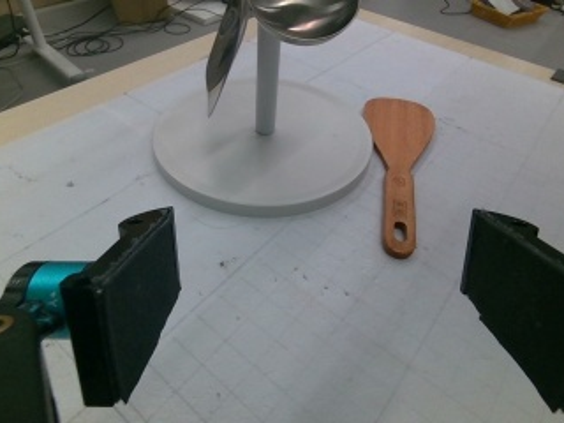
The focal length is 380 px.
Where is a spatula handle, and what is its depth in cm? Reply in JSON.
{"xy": [399, 219], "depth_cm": 30.2}
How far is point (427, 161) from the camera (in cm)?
36.9
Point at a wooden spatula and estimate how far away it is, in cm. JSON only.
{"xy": [399, 118], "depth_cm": 40.4}
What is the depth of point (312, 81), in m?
0.462
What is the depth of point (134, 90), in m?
0.426
